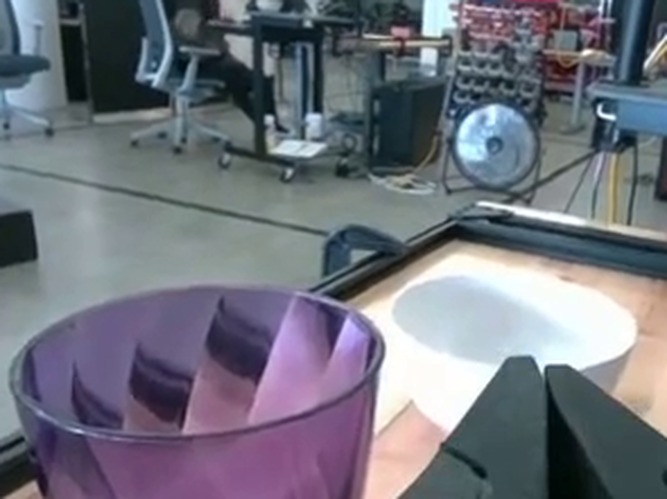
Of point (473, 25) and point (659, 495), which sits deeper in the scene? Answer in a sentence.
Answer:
Between point (473, 25) and point (659, 495), the object deeper in the scene is point (473, 25).
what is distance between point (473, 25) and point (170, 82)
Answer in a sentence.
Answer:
The segment joining point (473, 25) and point (170, 82) has a length of 88.7 inches.
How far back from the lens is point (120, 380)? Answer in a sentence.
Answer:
The camera sees point (120, 380) at a depth of 9.8 inches.
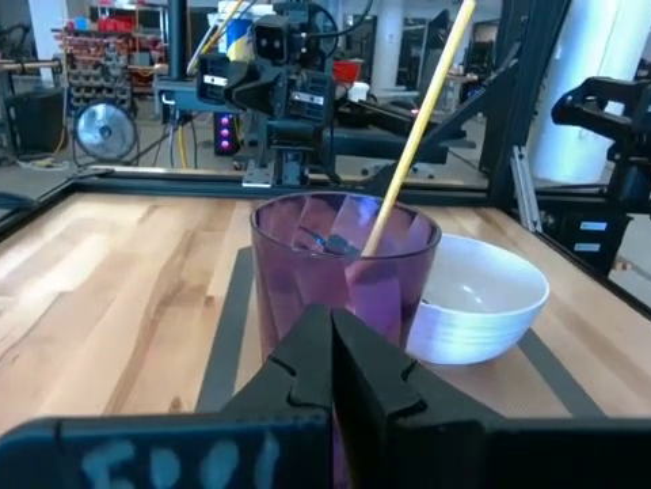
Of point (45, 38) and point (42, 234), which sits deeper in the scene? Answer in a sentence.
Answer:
Between point (45, 38) and point (42, 234), the object deeper in the scene is point (45, 38).
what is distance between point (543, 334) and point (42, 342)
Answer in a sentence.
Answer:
The segment joining point (543, 334) and point (42, 342) has a length of 20.4 inches.
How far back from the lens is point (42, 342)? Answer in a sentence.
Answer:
The camera sees point (42, 342) at a depth of 15.7 inches.
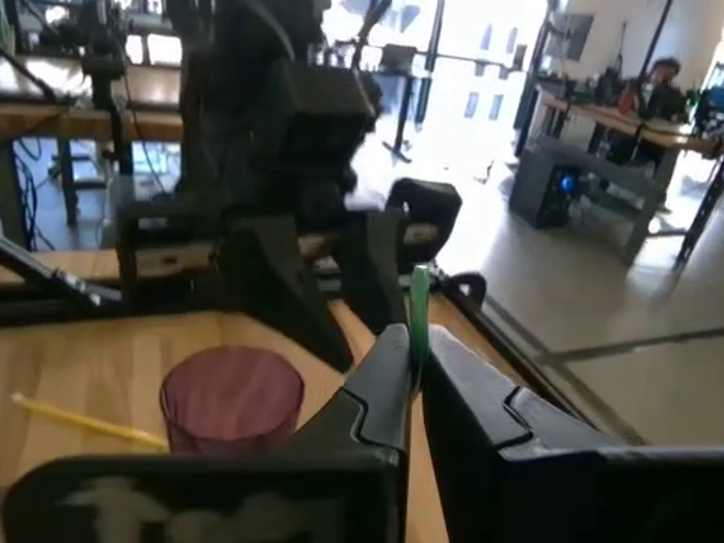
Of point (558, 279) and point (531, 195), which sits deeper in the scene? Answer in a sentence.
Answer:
Between point (558, 279) and point (531, 195), the object deeper in the scene is point (531, 195).
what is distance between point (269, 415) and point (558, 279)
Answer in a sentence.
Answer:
The segment joining point (269, 415) and point (558, 279) has a length of 108.1 inches.
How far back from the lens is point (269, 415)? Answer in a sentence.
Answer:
The camera sees point (269, 415) at a depth of 13.8 inches.
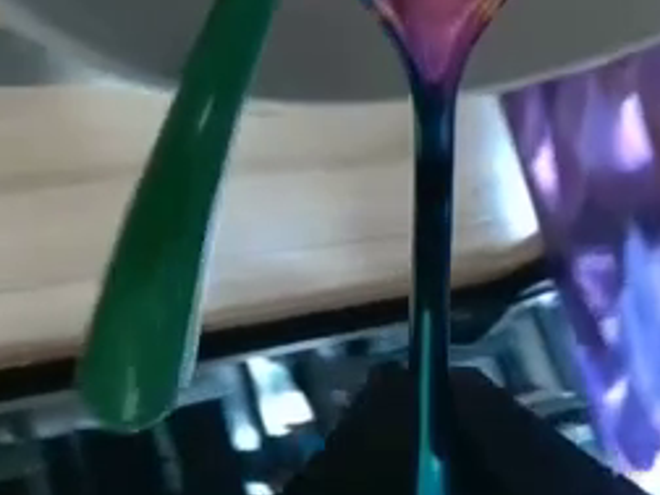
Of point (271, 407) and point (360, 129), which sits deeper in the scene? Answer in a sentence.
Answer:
Between point (271, 407) and point (360, 129), the object deeper in the scene is point (271, 407).
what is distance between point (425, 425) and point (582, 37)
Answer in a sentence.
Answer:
The segment joining point (425, 425) and point (582, 37) has a length of 2.8 inches.
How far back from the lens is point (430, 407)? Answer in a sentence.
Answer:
The camera sees point (430, 407) at a depth of 3.7 inches.
